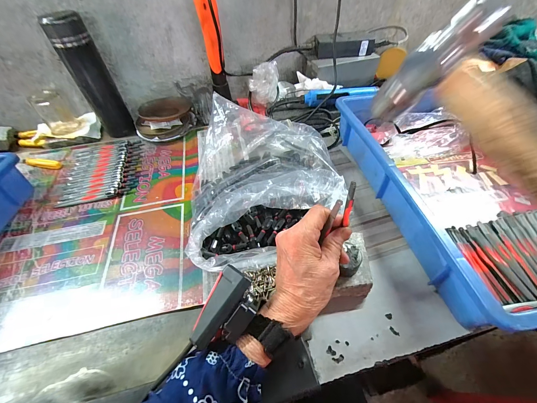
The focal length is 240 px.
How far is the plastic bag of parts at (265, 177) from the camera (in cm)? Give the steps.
Edge pixels: (216, 93), (216, 272)
Actual span ≈ 27.9 cm
Apparent span = 272 - 93 = 179 px
Distance from the camera = focal length × actual span / apparent span = 240 × 27.9 / 179 = 37.4 cm
